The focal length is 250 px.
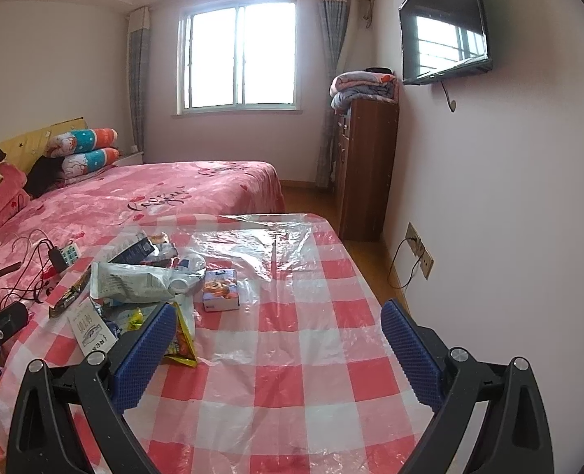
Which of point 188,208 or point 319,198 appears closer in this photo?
point 188,208

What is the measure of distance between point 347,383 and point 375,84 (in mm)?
1590

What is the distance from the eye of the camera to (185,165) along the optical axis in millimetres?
1704

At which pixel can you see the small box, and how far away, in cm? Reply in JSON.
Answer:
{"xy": [220, 290], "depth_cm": 35.7}

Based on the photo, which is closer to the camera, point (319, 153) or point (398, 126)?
point (398, 126)

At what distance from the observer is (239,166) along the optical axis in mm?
1594

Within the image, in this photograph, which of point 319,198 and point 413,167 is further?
point 319,198

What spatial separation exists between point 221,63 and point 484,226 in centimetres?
290.8

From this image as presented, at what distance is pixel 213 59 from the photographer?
89.21 inches

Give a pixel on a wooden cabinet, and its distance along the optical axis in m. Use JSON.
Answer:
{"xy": [366, 166], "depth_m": 1.517}

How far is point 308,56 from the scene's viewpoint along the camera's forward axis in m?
2.09

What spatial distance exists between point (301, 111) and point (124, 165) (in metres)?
1.96

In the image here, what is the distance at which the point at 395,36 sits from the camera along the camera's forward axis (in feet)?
3.86

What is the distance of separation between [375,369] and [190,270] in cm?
31.9

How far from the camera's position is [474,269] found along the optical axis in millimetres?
605

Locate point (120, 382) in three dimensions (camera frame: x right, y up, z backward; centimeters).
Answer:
(-5.1, -4.5, -5.4)

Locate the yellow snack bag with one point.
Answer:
(182, 335)

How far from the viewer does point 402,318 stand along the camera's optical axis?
93 mm

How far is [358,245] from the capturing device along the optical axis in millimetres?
1711

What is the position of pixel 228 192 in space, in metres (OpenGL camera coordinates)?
(-0.289, 0.203, -1.124)
